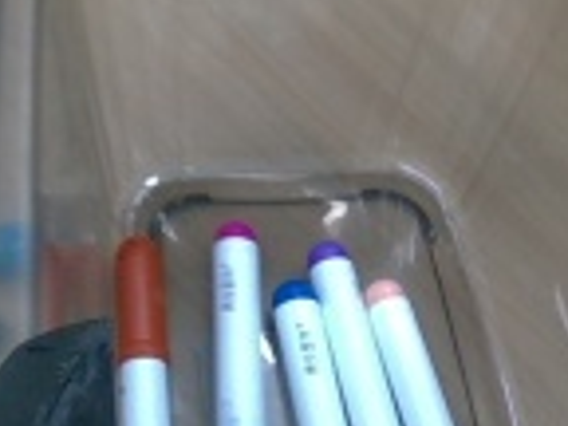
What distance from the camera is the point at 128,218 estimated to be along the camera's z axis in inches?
12.04

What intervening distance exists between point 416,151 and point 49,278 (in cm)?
20.3

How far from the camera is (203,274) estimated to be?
0.297 m

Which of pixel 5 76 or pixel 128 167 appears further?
pixel 128 167

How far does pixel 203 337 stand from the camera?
28.3 centimetres

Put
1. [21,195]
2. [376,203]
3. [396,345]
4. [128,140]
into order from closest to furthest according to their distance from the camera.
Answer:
[21,195] → [396,345] → [128,140] → [376,203]

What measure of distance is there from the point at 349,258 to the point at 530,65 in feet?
0.293

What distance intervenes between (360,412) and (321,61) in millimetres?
120

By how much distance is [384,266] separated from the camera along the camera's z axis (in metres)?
0.309

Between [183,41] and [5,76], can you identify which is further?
[183,41]

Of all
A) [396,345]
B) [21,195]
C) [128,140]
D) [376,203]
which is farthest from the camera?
[376,203]

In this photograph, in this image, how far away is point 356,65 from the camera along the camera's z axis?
0.301 metres

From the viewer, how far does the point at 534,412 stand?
0.282m

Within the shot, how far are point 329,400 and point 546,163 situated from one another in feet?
0.334

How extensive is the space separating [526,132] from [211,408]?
0.445 feet

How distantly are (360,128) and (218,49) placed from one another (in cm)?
6.6

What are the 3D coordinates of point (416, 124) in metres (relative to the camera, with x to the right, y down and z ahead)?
(0.049, -0.032, 0.321)

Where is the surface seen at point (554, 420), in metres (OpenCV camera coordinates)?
(0.091, 0.070, 0.282)

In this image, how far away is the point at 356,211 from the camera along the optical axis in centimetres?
32.2

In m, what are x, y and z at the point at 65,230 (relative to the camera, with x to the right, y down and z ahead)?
(-0.045, 0.004, 0.176)

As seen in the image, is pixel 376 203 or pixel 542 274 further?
pixel 376 203

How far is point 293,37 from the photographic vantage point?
0.289 meters

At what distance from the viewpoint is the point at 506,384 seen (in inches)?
11.31
